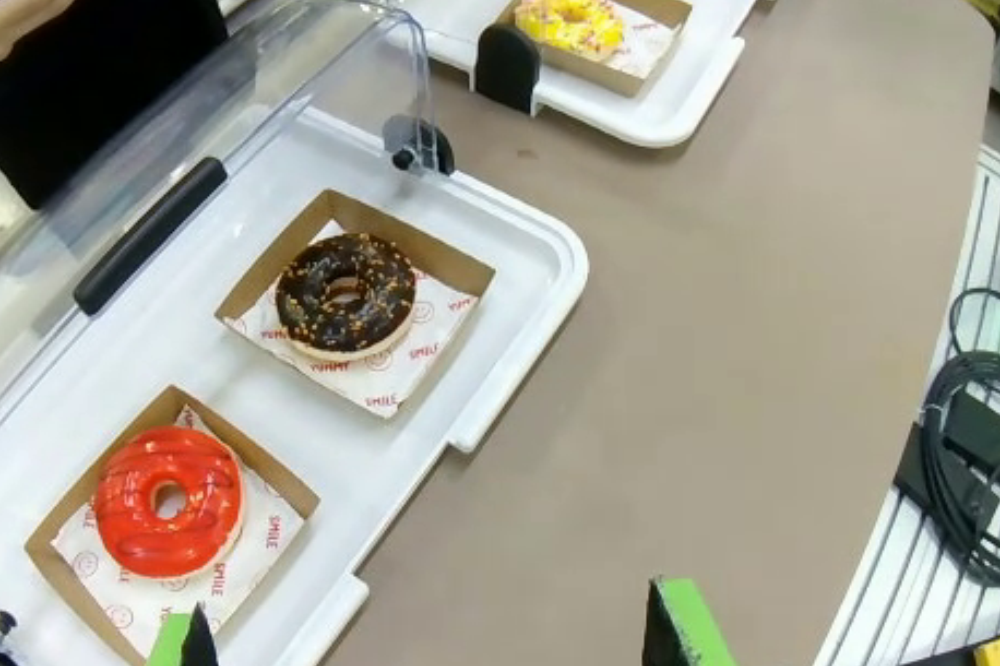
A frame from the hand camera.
Moving the chocolate donut @ (348, 293) toward the red-glazed donut @ (158, 546): up or down, as seen in the picture?
down
Assuming the camera doesn't move, which way should the red-glazed donut @ (158, 546) be pushed sideways so it sits in the horizontal centre of the image?
right
left or right: which way does the red-glazed donut @ (158, 546) go to reach the chocolate donut @ (348, 293)?
right
Is the chocolate donut @ (348, 293) over 5.2 centimetres wide?
yes
